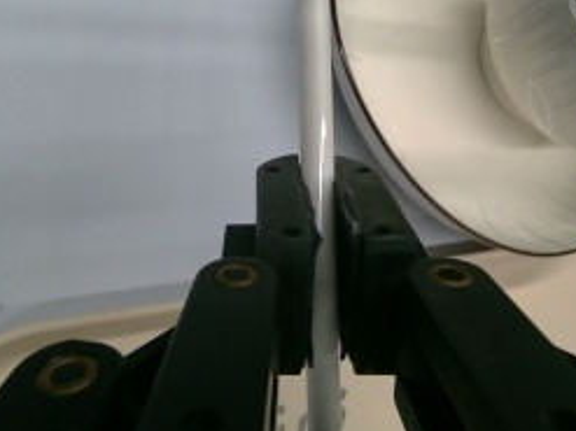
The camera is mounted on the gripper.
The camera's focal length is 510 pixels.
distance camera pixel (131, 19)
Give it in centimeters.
It's about 18.1 centimeters away.
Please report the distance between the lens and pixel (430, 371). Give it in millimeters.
About 72 millimeters.
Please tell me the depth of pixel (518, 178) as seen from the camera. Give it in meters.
Roughly 0.239 meters from the viewpoint.
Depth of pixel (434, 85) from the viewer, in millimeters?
Estimated at 230 millimeters.
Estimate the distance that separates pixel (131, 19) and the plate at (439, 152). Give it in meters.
0.137 meters or so.
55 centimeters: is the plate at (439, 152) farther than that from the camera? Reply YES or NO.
NO
